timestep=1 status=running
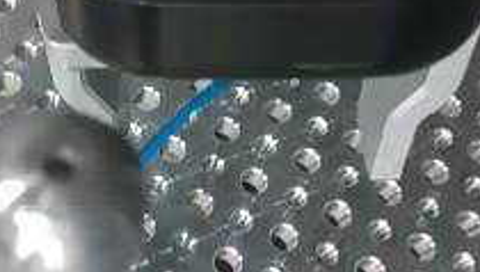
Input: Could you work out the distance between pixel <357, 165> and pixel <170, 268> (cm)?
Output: 7.3
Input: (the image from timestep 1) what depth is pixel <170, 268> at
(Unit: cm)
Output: 20.3
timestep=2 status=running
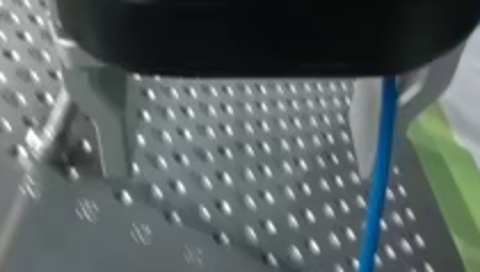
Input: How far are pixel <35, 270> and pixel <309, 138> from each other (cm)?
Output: 19.1
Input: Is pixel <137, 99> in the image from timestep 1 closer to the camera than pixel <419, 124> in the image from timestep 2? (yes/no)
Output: Yes
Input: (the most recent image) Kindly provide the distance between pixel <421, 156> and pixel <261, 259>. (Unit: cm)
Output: 18.8
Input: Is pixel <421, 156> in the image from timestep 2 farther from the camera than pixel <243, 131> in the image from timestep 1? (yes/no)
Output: Yes
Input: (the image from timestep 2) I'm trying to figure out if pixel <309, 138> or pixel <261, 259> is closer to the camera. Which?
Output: pixel <261, 259>
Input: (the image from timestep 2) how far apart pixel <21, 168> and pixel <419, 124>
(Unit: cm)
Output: 29.4
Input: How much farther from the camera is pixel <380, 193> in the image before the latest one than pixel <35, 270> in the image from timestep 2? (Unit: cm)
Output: 3.5
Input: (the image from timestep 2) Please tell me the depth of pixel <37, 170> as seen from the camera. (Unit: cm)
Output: 23.5
